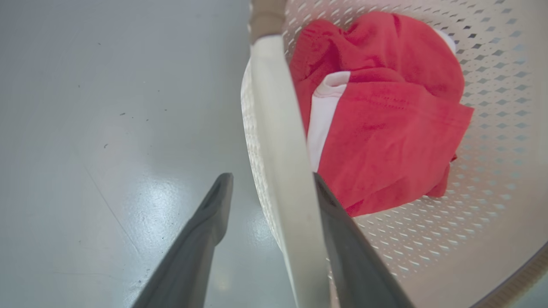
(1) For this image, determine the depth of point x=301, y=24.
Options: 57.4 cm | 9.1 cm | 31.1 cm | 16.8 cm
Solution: 16.8 cm
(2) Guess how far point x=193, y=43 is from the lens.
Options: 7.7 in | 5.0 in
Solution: 7.7 in
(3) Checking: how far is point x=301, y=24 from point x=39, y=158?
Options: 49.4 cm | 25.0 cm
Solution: 25.0 cm
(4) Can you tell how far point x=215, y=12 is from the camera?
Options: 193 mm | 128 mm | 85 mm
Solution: 193 mm
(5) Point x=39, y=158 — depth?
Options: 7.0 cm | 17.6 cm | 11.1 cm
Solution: 17.6 cm
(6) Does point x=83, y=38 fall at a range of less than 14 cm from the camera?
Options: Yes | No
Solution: No
